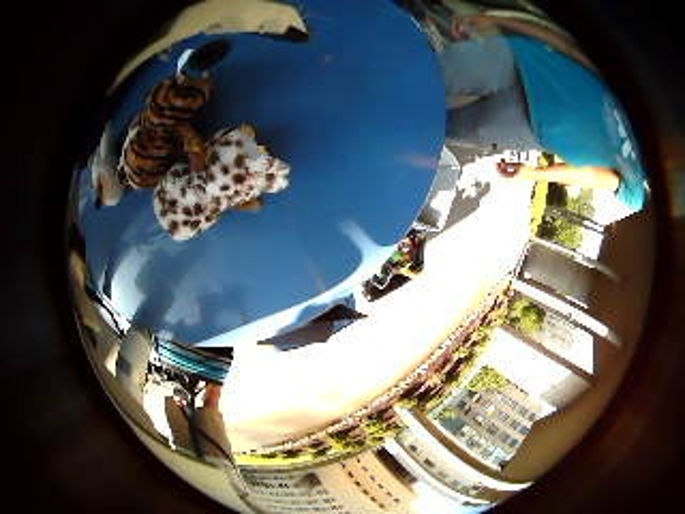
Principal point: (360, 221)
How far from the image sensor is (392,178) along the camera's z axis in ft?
1.005

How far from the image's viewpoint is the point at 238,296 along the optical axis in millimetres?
229

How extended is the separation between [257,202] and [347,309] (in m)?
0.549

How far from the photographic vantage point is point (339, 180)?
0.844 feet

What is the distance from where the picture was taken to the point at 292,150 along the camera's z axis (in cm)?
20.8

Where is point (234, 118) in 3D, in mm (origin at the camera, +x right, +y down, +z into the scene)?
(-167, -165, 151)

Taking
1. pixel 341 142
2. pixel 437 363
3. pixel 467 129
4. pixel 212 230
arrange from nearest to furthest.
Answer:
pixel 212 230 → pixel 341 142 → pixel 467 129 → pixel 437 363

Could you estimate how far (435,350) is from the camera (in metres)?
3.485

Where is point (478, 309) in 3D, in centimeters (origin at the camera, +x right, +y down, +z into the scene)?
(398.6, 229.4, 418.0)

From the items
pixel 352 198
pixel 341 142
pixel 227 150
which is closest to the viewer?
pixel 227 150

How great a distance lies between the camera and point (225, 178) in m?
0.119

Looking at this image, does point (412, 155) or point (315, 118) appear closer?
point (315, 118)

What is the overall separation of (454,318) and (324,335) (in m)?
3.967

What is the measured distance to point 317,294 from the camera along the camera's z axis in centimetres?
30.4

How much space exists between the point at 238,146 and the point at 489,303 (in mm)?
6938

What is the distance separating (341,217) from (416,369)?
16.118 ft

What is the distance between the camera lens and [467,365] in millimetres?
3757

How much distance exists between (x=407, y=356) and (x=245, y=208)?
374.0cm

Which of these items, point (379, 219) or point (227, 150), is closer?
point (227, 150)

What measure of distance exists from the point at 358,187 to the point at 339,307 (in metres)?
0.510

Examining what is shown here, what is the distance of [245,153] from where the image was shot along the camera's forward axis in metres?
0.122

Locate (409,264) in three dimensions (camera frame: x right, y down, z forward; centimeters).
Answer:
(39.8, 19.0, 115.5)

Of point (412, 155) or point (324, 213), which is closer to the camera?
point (324, 213)
